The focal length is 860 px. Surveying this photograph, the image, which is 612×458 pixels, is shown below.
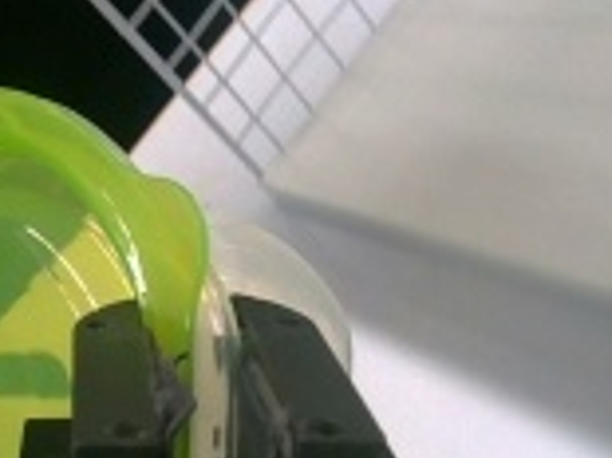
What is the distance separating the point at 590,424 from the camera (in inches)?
10.97

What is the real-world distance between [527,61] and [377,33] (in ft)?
0.306

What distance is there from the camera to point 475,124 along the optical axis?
36.3cm

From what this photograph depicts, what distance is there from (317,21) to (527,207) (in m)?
0.221

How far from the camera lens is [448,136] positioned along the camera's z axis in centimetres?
36.8

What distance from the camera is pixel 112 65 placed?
125.6cm

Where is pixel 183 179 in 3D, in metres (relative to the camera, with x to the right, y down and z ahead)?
(-0.070, -0.028, 0.491)

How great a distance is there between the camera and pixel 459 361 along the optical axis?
318 mm

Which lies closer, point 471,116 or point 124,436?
point 124,436

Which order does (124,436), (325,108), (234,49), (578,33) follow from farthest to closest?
(234,49) > (325,108) > (578,33) > (124,436)

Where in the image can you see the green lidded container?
(5,384)

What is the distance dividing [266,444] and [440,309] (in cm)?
25.7

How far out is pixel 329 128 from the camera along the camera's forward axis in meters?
0.416

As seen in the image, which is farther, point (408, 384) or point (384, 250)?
point (384, 250)

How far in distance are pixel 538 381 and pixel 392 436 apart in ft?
0.173

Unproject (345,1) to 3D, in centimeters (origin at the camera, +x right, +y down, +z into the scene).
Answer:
(1.8, -12.1, 49.5)

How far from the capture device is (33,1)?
46.97 inches

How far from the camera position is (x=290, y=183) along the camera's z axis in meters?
0.409
